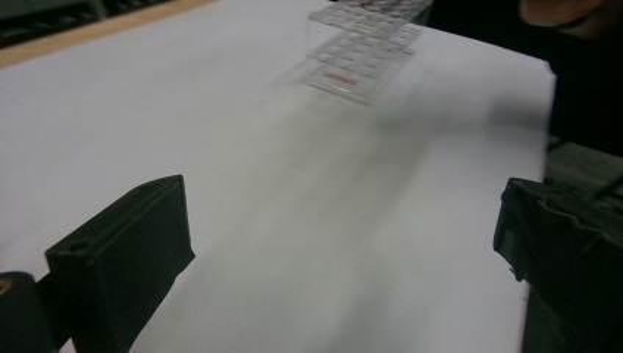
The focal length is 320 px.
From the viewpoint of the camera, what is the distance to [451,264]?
0.665 feet

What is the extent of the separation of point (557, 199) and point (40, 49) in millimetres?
543

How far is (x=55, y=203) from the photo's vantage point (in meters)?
0.214

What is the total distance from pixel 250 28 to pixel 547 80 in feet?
1.297

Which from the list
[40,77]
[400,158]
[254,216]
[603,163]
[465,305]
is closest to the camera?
[465,305]

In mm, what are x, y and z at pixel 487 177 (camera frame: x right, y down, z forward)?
(146, 0, 264)

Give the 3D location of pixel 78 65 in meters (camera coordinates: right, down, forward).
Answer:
(-0.252, -0.121, 0.342)

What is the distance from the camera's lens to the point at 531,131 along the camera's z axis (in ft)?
1.033

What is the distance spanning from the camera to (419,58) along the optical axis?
0.421 m

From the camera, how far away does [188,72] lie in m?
0.350

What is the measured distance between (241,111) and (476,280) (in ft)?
0.785

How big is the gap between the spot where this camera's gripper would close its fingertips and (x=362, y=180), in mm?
142

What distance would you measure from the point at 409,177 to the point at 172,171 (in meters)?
0.186

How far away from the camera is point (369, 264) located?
19.9cm

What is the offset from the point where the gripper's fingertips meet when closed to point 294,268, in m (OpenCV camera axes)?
(-0.020, 0.048, 0.080)

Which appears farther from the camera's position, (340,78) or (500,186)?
(340,78)

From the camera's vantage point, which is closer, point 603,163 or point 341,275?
point 341,275

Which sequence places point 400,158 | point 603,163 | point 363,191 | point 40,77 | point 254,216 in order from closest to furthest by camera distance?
point 254,216 → point 363,191 → point 400,158 → point 40,77 → point 603,163

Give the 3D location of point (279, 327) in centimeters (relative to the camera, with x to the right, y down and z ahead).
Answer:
(-1.7, 8.0, 16.9)

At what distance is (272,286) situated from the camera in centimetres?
18.5

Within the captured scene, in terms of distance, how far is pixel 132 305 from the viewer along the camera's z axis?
67 millimetres

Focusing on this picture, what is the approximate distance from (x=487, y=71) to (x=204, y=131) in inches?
14.00

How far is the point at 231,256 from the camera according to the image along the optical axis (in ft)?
0.646

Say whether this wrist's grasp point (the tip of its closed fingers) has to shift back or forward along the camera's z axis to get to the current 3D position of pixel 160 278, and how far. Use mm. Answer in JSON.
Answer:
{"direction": "back", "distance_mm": 37}

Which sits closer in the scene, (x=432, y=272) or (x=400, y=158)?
(x=432, y=272)

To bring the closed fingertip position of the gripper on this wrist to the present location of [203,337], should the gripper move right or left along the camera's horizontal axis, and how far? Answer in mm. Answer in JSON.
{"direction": "left", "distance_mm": 65}

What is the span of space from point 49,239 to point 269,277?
139 millimetres
